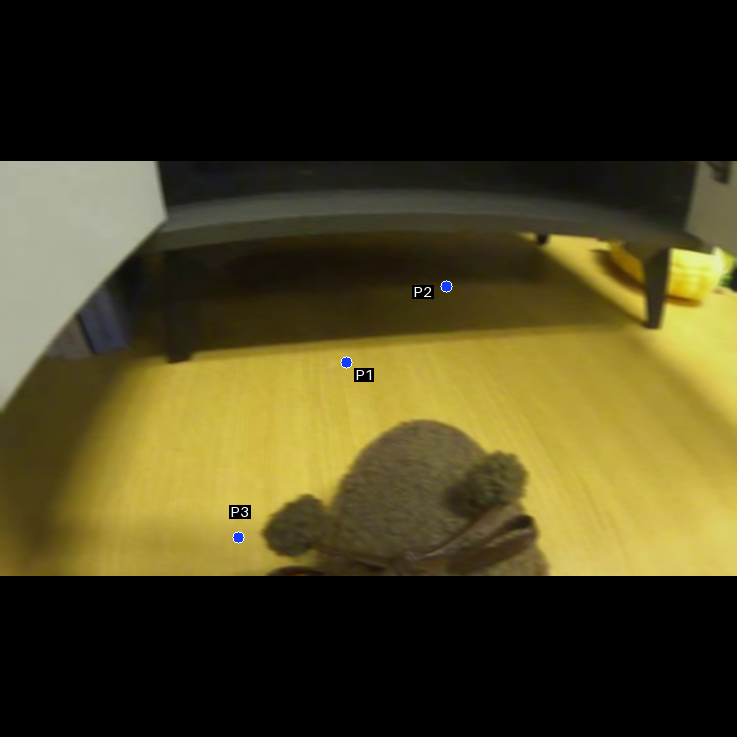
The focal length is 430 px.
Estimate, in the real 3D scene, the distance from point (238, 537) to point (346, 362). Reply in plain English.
Roughly 179mm in a straight line.

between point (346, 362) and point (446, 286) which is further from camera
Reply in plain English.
Point (446, 286) sits farther back.

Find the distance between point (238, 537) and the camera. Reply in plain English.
Estimated at 206mm.

